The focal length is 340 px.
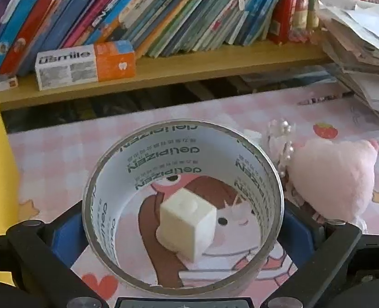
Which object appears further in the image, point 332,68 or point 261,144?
point 332,68

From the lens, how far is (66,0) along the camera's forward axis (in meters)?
0.441

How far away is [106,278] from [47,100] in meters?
0.282

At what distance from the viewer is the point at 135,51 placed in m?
0.518

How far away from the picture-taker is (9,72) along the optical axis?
46.5 cm

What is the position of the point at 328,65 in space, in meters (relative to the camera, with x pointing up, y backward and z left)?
(0.164, -0.599, -0.265)

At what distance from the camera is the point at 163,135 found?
0.512 feet

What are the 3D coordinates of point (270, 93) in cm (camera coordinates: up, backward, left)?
(9.7, -54.2, -13.2)

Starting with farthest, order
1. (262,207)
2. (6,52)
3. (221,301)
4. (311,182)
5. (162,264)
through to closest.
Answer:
(6,52) → (311,182) → (162,264) → (262,207) → (221,301)

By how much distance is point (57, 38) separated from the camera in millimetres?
470

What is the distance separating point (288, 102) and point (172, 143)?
405mm

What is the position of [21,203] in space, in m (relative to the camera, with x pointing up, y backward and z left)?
(-0.058, -0.346, 0.184)

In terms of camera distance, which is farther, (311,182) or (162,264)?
(311,182)

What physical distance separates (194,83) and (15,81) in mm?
371

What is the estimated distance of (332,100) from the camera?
530 millimetres

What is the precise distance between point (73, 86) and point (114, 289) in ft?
0.993

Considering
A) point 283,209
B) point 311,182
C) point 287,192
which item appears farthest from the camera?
point 287,192

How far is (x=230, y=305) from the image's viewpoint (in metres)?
0.064

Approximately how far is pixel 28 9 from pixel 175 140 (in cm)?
40.4

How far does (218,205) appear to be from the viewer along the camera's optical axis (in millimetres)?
356

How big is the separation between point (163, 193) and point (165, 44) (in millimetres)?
276

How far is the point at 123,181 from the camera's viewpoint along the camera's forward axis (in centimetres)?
15.5

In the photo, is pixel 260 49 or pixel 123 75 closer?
pixel 123 75
